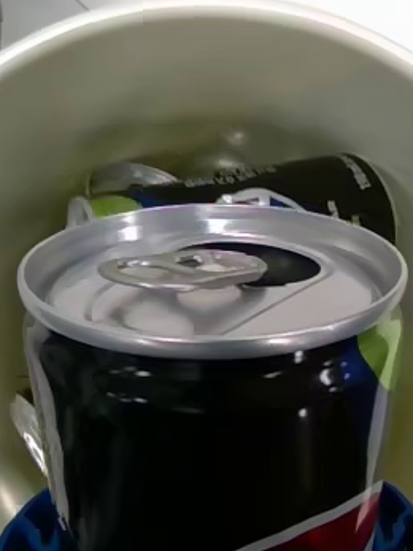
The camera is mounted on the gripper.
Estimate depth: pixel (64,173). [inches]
About 9.2 in from the camera.

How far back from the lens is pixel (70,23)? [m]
The depth is 0.170 m.

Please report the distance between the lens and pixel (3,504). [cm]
The depth is 22.5 cm.

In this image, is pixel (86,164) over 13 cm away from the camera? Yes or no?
yes

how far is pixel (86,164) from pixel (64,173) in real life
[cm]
Just about 0.9 cm.

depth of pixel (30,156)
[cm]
Looks like 21.2 cm.

